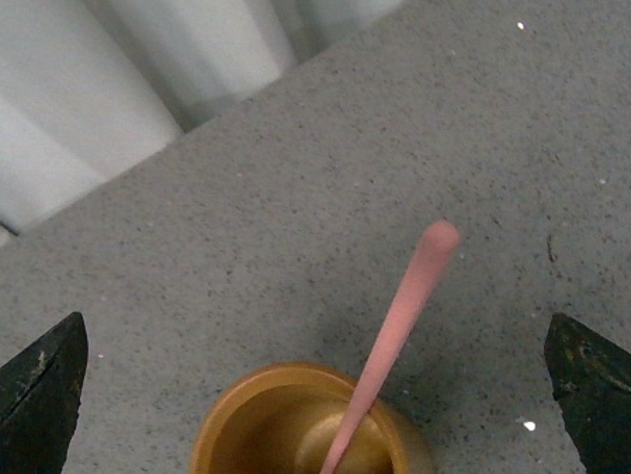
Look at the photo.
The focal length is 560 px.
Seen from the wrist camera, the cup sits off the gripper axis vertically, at 16.6 centimetres down.
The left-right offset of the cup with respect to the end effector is 0.3 centimetres left.
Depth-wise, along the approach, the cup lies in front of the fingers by 9.1 centimetres.
